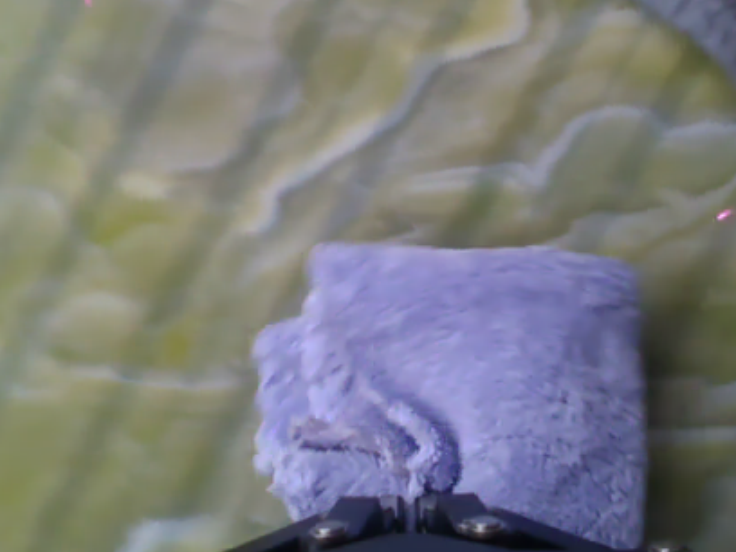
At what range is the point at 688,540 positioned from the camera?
281mm

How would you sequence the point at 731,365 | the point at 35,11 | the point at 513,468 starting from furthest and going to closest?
1. the point at 35,11
2. the point at 731,365
3. the point at 513,468

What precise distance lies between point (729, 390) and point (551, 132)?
0.360 ft

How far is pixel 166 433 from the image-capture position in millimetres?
302

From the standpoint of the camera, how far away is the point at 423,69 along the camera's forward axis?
11.26 inches

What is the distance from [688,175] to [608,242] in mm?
35

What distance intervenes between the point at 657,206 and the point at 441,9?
0.335 ft

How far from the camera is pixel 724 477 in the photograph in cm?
27.9

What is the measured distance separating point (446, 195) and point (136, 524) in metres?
0.165

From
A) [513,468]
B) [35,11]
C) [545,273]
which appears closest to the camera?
[513,468]

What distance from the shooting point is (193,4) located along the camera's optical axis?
0.966ft

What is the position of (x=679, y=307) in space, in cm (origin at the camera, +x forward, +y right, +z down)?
(27.9, 10.9, 1.1)

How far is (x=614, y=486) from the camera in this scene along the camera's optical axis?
0.698ft

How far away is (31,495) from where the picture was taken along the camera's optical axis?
30.9cm

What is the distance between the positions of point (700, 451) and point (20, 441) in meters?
0.245

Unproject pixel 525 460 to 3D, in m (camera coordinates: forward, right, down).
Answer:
(0.210, 0.041, 0.048)

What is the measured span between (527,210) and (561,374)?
0.081 meters

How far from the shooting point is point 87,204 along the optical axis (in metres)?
0.302

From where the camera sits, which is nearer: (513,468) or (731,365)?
(513,468)

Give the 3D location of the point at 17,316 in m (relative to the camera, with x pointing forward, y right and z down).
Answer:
(0.307, -0.127, 0.015)

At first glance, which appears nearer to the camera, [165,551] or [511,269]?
[511,269]

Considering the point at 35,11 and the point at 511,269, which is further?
the point at 35,11

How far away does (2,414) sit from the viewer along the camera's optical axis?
30.9 cm
